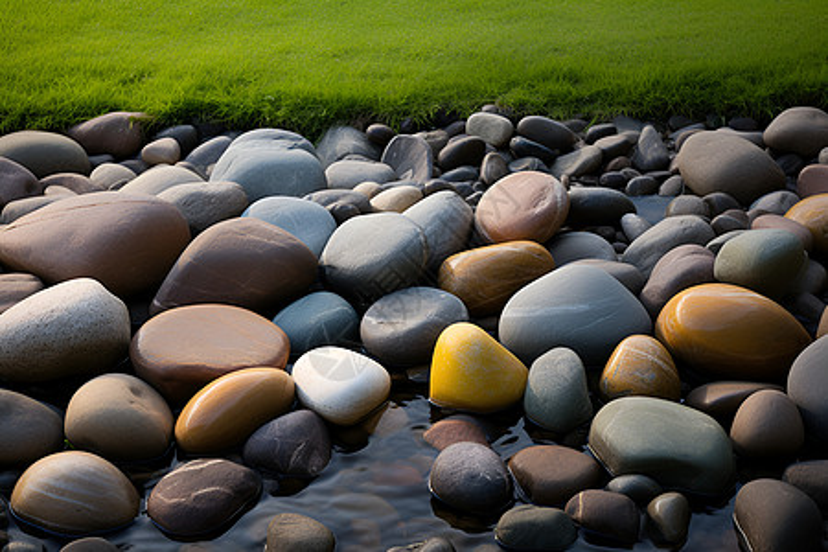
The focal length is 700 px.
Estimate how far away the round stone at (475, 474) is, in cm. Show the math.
Edges: (428, 482), (511, 482)
True span ~ 34.1 cm
Span in the image = 511 - 428 = 83 px
Distance = focal length * true span / span in the image = 700 * 34.1 / 83 = 287.6 cm
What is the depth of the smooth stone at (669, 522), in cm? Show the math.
Edges: (669, 492), (669, 546)
True span ~ 20.8 cm
Span in the image = 546 - 492 = 54 px
Distance = focal length * true span / span in the image = 700 * 20.8 / 54 = 269.6 cm
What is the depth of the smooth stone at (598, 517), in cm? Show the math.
Edges: (565, 507), (640, 523)
True span ~ 29.4 cm
Span in the image = sqrt((640 - 565)**2 + (523 - 507)**2) = 77 px
Distance = focal length * true span / span in the image = 700 * 29.4 / 77 = 267.3 cm
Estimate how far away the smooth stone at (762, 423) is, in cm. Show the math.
Edges: (730, 428), (804, 428)
True span ~ 31.5 cm
Span in the image = 804 - 730 = 74 px
Distance = focal length * true span / span in the image = 700 * 31.5 / 74 = 298.0 cm
